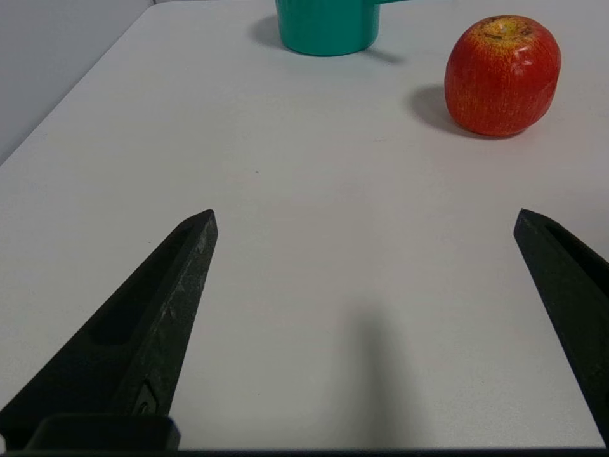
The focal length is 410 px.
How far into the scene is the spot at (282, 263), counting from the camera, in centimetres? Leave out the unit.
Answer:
23.3
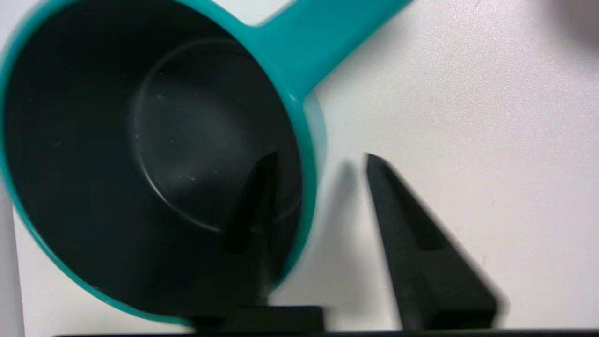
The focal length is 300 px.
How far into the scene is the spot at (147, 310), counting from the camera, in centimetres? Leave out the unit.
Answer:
10.9
